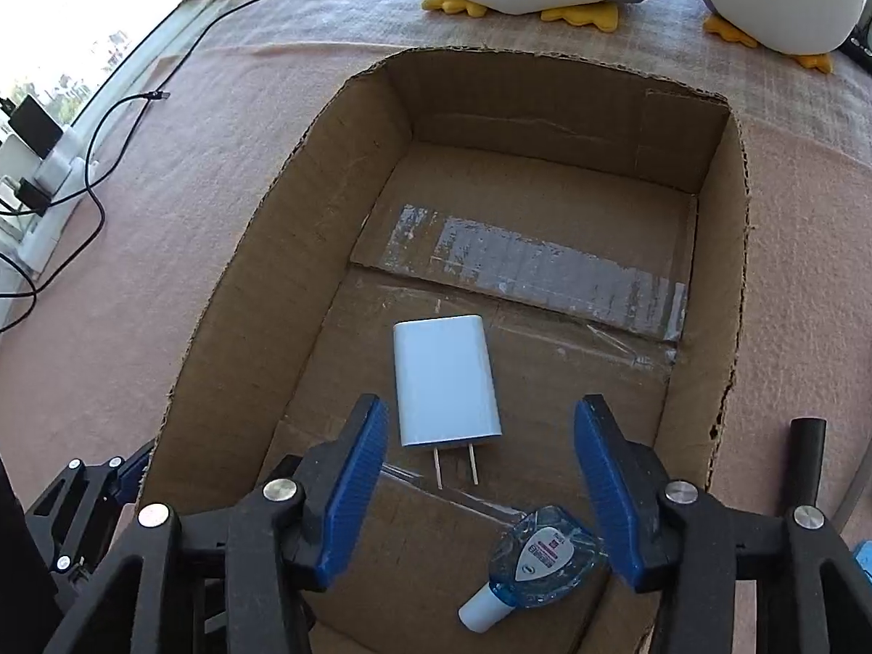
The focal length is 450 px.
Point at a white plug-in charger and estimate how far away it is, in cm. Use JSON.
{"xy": [447, 405], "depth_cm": 15.7}
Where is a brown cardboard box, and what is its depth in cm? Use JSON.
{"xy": [556, 199], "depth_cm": 20.5}
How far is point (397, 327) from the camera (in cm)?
17.4
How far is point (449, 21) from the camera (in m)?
0.295
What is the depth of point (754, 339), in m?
0.168
